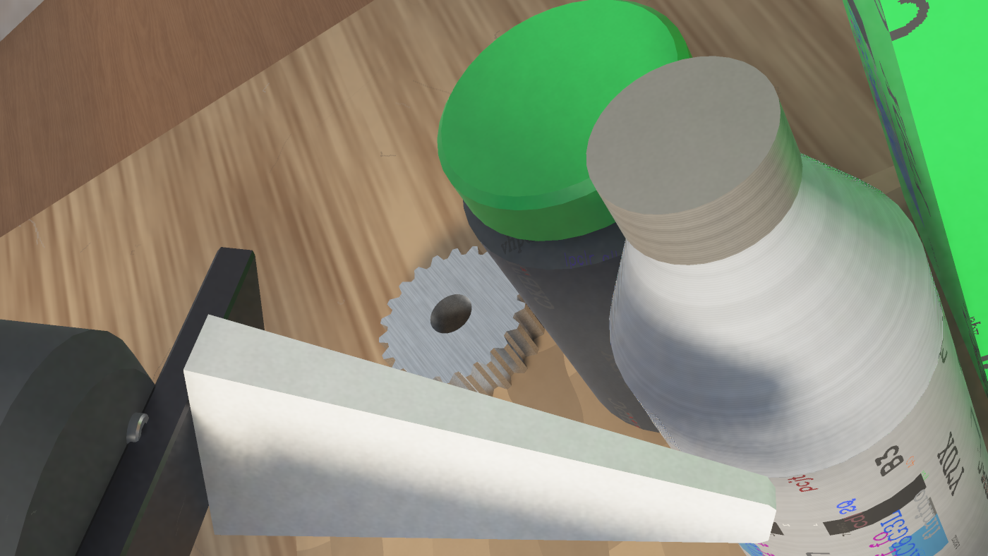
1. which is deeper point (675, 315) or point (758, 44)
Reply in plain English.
Point (758, 44) is the more distant one.
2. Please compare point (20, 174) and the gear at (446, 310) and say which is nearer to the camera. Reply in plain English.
The gear at (446, 310) sits closer.
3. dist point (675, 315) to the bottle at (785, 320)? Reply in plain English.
They're about 1.7 cm apart.
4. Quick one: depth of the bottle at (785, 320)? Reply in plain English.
19.6 cm or so.
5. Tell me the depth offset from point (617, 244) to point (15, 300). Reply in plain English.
Around 22.6 cm deeper.
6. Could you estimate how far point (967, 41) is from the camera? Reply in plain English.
Roughly 19.9 cm from the viewpoint.
